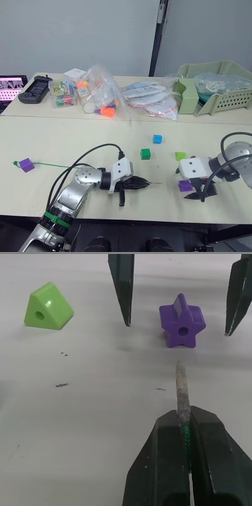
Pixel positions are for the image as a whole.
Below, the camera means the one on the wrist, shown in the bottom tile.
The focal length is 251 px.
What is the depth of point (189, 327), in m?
0.180
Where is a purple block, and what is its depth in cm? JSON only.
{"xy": [181, 321], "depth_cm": 17.8}
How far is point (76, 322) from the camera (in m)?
0.218
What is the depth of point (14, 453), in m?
0.122
